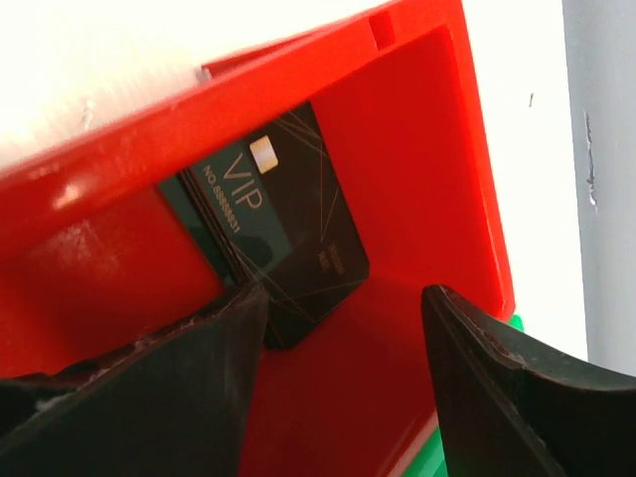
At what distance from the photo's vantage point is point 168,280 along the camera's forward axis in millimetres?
150

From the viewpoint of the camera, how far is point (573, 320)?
1.437 feet

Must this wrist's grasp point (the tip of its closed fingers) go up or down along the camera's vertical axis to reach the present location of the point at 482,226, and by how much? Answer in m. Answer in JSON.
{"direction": "up", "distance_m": 0.022}

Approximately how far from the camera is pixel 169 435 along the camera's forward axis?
0.071m

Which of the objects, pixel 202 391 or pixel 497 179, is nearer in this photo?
pixel 202 391

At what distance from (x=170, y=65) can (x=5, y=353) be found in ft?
0.323

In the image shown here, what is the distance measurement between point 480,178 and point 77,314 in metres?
0.131

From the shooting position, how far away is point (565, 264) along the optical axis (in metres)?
0.402

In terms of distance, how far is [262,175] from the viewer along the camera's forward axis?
0.156m

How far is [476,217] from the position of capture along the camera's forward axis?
0.454 ft

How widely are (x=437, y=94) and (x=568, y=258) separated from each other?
36.2cm

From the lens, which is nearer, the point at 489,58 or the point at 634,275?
the point at 489,58

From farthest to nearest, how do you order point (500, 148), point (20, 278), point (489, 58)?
point (500, 148) → point (489, 58) → point (20, 278)

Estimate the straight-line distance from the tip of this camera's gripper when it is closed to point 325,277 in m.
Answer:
0.031

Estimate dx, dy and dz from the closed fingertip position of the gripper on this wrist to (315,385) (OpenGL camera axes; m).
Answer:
(-0.010, -0.037, -0.011)

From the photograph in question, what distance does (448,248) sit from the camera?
0.154 m

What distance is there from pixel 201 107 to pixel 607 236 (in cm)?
49.1

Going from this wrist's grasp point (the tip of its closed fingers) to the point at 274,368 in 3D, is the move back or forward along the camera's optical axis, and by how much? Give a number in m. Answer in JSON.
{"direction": "forward", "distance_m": 0.025}

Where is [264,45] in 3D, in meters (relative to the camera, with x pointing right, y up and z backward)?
(-0.020, 0.073, -0.162)

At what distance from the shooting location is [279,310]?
168mm

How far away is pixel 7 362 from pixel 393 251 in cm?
13.2

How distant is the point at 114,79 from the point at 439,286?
4.64 inches

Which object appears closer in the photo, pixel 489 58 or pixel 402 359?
pixel 402 359

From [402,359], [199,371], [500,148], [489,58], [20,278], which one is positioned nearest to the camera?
[199,371]

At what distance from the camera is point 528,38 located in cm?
29.5

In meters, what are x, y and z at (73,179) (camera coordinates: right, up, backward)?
(-0.034, 0.008, -0.061)

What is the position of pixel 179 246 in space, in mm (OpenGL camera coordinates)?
(-47, -3, -151)
